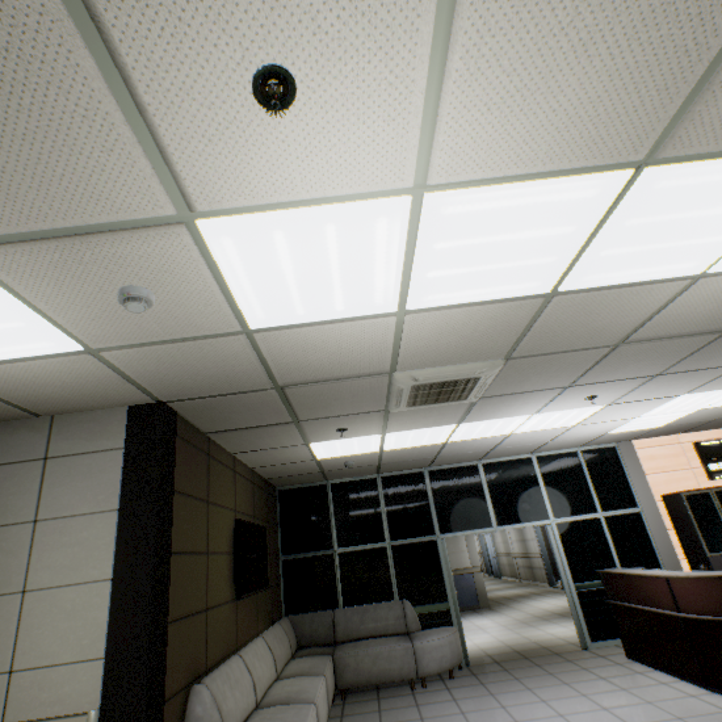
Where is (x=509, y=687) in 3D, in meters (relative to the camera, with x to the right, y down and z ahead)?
(2.03, 4.46, 5.66)

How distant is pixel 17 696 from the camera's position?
2.69 meters

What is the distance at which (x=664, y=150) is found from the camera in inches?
72.0

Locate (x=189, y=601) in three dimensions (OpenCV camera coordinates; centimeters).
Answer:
(-150, 211, 359)

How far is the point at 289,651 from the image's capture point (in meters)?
6.07

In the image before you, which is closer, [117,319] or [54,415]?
[117,319]

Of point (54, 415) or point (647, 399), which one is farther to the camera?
point (647, 399)

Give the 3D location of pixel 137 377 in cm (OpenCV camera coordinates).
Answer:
(-166, 12, 307)

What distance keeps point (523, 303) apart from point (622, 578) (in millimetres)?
5533

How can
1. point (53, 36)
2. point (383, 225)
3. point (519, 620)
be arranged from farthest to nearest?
1. point (519, 620)
2. point (383, 225)
3. point (53, 36)

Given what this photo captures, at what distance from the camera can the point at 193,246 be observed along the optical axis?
195 cm

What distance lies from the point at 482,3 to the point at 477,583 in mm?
14146

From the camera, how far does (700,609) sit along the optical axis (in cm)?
482

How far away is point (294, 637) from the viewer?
6.70 m

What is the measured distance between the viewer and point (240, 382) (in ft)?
11.2

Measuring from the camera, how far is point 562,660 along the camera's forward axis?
6.49 m

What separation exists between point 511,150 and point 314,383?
7.94 feet

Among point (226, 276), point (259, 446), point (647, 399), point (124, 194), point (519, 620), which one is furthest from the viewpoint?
point (519, 620)

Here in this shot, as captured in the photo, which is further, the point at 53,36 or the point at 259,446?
the point at 259,446

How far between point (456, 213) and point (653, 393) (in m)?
4.81

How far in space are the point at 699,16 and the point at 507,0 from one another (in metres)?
0.65

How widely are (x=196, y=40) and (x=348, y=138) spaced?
0.56 m

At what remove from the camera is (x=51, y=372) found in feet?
9.28
